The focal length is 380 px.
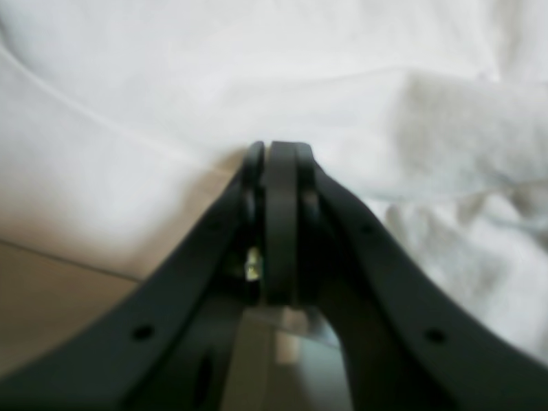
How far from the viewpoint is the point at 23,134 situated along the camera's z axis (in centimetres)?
12.1

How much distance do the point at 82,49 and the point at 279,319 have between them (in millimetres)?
106

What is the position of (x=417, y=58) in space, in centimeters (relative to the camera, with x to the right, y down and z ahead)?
(4.9, -5.0, 12.5)

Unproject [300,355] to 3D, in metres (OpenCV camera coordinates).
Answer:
(0.008, 0.045, 0.113)

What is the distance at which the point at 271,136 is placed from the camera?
0.121m

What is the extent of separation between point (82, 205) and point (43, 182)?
0.57 inches

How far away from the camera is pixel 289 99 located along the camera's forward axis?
12.1 cm

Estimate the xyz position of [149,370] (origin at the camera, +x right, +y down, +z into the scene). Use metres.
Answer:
(-0.017, 0.023, 0.052)

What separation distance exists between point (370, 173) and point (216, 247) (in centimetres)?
5.9

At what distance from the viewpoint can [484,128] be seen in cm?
11.5

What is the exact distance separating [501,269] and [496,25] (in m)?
0.080

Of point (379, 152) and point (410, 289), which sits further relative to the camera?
point (379, 152)

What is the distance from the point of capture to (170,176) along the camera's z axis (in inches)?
4.76

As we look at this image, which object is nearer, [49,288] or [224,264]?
[224,264]

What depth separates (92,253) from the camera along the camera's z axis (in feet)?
0.384

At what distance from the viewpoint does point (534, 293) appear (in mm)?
106

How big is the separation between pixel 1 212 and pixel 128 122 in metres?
0.047

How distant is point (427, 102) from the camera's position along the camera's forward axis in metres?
0.120

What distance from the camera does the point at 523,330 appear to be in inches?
4.10

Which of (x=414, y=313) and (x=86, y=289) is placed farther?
(x=86, y=289)

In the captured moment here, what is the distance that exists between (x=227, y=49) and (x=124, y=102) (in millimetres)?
38
